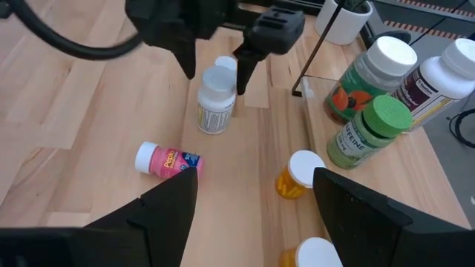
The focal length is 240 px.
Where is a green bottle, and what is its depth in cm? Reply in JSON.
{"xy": [378, 123], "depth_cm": 24.3}
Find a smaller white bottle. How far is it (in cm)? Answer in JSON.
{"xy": [217, 92], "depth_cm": 28.5}
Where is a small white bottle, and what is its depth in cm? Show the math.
Pixel: (439, 84)
Opposite edges: (425, 61), (453, 103)
Apparent size = √((453 − 425)² + (103 − 61)²) = 50 px
Physical size ≈ 6.2 cm
Depth = focal length × physical size / apparent size = 240 × 6.2 / 50 = 29.8 cm
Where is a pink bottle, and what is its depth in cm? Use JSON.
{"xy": [162, 162], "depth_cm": 28.2}
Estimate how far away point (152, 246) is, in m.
0.061
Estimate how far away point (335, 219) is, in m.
0.088
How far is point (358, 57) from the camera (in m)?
0.299
